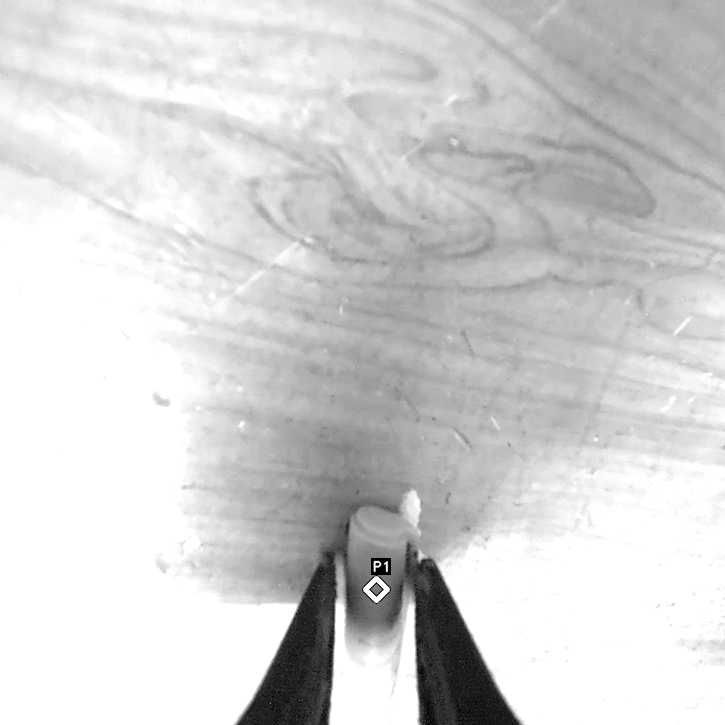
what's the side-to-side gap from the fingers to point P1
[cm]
Right: 0.1 cm.
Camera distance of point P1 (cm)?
9.0 cm.
